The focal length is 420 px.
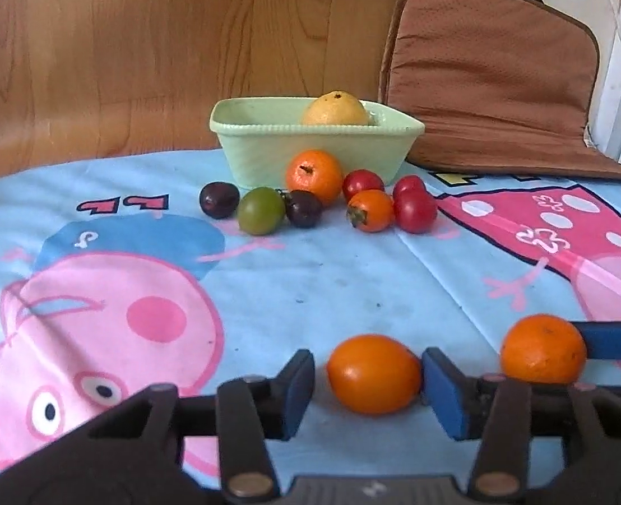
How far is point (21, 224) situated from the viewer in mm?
265

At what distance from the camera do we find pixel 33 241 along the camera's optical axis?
0.799 feet

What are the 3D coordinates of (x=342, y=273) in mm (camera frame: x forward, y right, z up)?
(227, 17, -12)

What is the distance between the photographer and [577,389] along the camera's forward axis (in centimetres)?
8.6

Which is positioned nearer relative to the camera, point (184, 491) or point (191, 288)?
point (184, 491)

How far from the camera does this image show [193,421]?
0.09 metres

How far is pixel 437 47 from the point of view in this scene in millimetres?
449

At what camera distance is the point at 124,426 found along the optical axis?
8.0 centimetres

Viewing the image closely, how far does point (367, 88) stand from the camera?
1.581 feet

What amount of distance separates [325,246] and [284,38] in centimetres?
29.9

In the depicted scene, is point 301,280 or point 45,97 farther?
point 45,97

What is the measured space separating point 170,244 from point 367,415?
16.1 centimetres

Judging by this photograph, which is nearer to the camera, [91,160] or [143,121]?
[91,160]

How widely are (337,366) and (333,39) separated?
41.2 cm

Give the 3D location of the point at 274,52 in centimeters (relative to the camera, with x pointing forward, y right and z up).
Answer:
(43.5, -4.6, 22.5)

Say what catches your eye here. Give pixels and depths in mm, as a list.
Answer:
- orange (375,374): 139 mm
- tablecloth (364,281): 221 mm

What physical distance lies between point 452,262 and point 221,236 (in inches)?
5.62

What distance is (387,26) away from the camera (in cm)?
44.1
